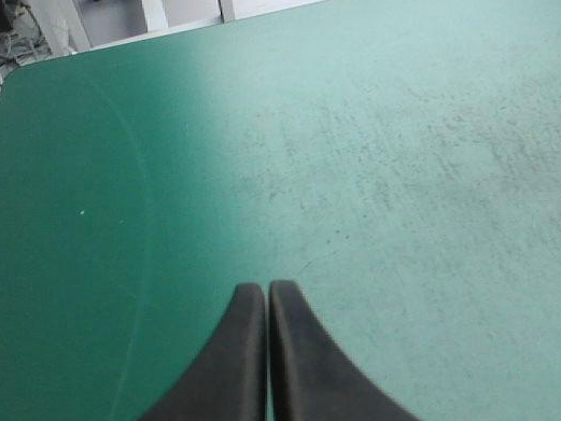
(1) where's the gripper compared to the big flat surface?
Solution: the gripper is over the flat surface, at the bottom of the view.
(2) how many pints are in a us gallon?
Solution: 8 pints
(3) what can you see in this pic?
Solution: a flat surface, gripper fingers, some pale things past the far edge
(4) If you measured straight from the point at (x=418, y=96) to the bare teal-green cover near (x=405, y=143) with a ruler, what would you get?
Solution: Approx. 82 millimetres.
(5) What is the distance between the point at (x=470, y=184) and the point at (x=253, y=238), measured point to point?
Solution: Approx. 204 millimetres.
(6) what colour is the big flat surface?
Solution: teal green
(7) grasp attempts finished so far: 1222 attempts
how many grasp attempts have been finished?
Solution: 1222 attempts
